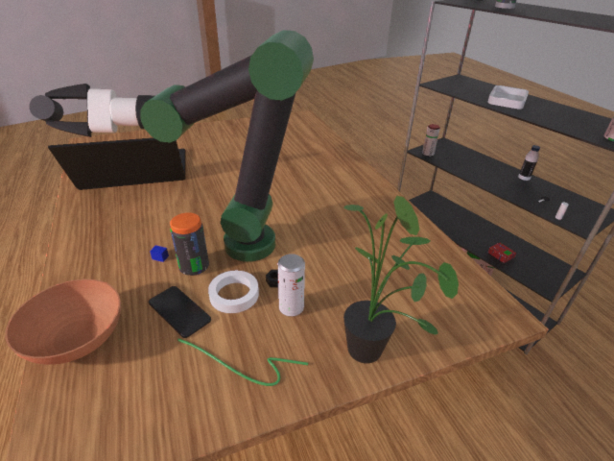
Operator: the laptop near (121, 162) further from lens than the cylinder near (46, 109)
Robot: yes
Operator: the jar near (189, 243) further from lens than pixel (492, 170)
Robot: no
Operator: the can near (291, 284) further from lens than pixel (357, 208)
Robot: yes
